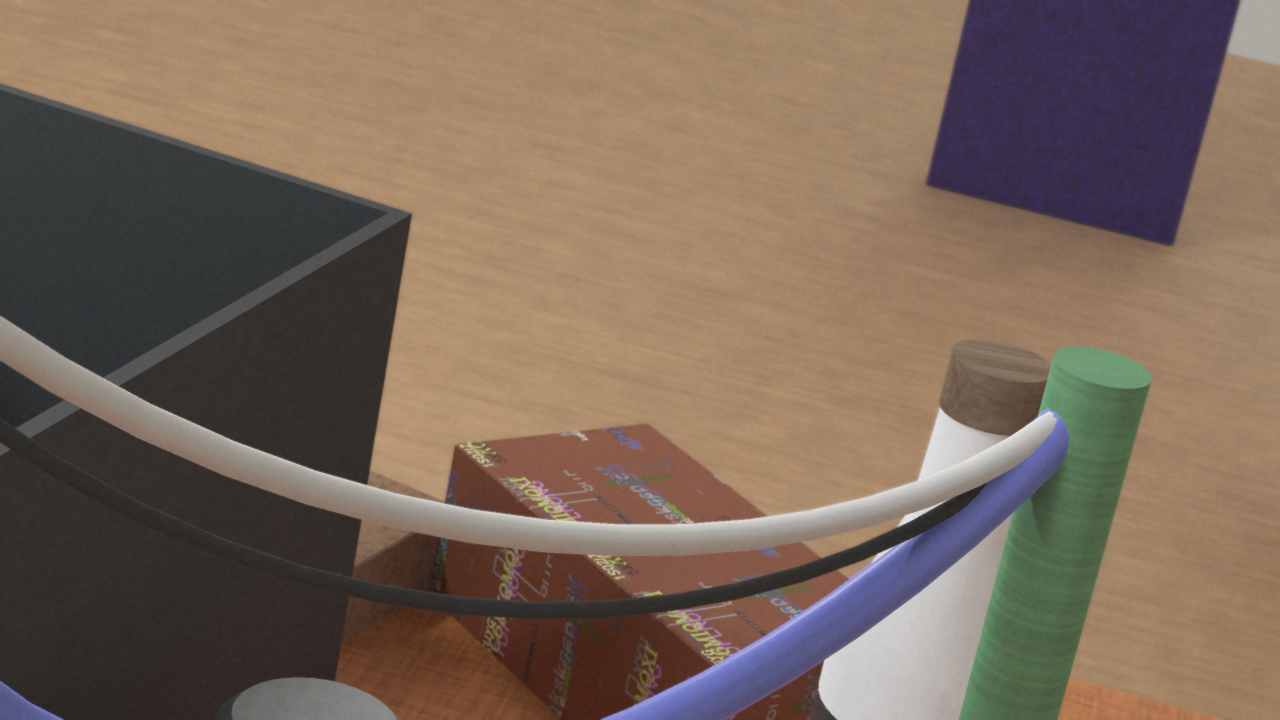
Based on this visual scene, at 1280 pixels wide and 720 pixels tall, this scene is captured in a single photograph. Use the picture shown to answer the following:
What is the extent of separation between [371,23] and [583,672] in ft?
11.67

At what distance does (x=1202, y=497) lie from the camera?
3382mm

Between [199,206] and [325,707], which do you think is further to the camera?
[199,206]

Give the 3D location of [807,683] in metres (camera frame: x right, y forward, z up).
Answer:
(0.059, 1.011, -0.114)

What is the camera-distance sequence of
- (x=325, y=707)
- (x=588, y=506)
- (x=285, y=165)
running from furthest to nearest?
(x=285, y=165)
(x=588, y=506)
(x=325, y=707)

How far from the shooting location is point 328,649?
933 mm

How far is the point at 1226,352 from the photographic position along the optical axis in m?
3.86

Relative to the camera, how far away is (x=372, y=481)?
113.8cm

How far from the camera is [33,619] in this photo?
72.5 cm

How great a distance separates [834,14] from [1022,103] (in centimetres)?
94.4

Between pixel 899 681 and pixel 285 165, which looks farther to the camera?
pixel 285 165

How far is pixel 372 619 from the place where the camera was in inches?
43.18

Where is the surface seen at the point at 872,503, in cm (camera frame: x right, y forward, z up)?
(4.7, 58.1, -2.9)

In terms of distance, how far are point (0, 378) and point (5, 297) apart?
2.9cm

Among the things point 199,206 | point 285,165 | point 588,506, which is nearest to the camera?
point 199,206

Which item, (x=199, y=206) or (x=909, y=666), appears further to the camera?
(x=199, y=206)

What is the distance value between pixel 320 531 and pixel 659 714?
0.34 m

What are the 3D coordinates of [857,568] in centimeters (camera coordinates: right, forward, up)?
(22.9, 303.2, -22.0)

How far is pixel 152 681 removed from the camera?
807 mm

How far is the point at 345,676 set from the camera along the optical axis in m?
1.06

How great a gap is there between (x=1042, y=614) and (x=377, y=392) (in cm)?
33.9

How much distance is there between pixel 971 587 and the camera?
2.750 feet

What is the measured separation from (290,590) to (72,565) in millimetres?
155
